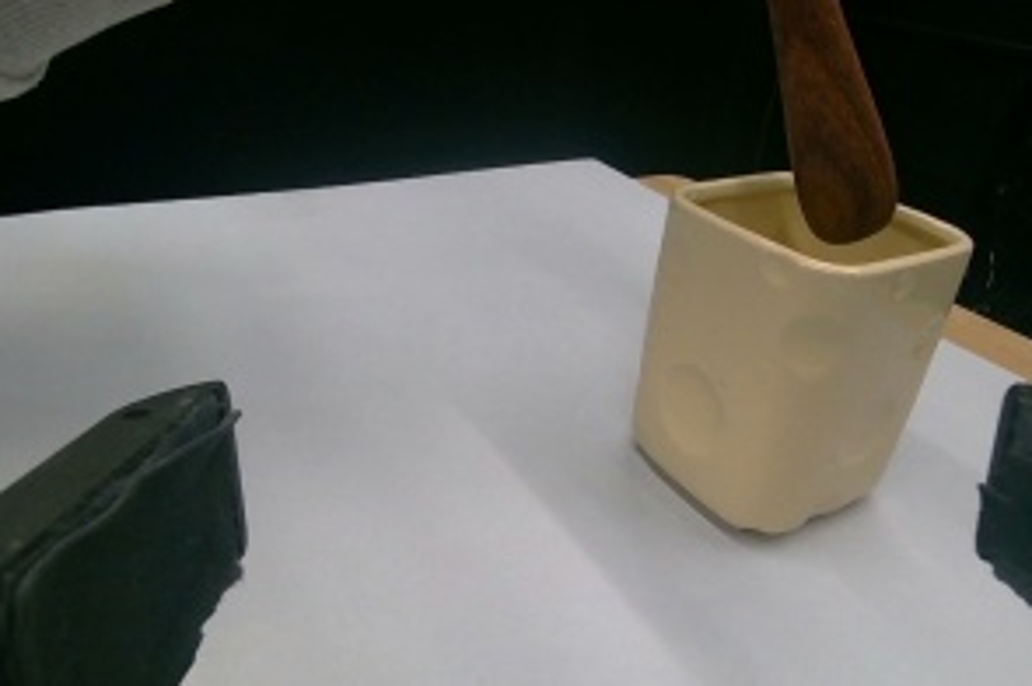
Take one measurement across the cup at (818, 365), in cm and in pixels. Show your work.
Real size ≈ 9.5 cm
Edge pixels: (651, 318), (914, 393)
Apparent size = √((914 - 651)² + (393 - 318)²) = 273 px
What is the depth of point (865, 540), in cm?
28.3
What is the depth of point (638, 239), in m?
0.52
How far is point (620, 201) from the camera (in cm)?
59.0
